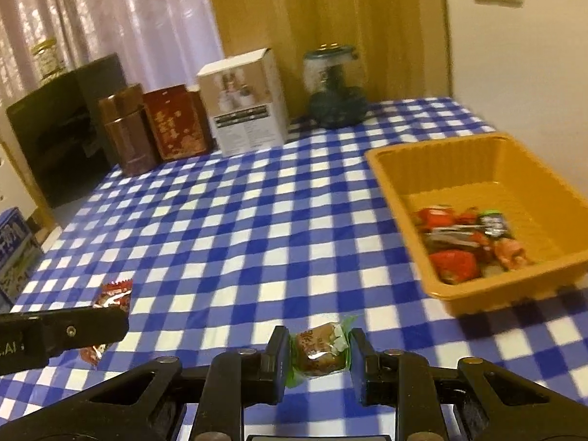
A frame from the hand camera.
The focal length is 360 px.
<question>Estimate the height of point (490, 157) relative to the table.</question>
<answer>It's 0.035 metres up.</answer>
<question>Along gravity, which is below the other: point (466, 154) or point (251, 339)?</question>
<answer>It's point (251, 339).</answer>
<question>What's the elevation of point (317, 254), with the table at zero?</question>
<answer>It's 0.000 metres up.</answer>
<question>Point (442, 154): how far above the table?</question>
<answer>It's 0.047 metres up.</answer>
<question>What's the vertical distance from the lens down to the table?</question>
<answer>The camera is at 0.265 metres.</answer>
